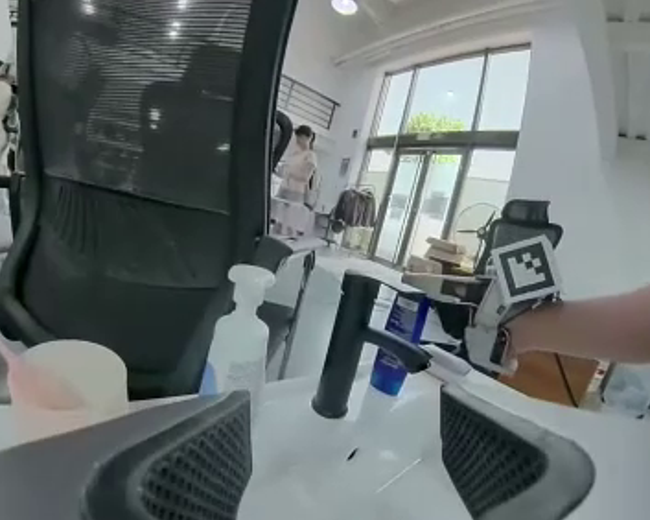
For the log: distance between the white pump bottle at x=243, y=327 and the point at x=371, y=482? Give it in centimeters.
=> About 20.2 centimetres
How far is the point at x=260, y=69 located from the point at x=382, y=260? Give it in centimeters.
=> About 517.5 centimetres
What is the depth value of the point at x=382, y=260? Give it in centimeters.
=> About 525.7 centimetres
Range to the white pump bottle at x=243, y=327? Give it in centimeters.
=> About 22.6 centimetres
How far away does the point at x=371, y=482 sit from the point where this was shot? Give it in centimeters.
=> About 23.5 centimetres
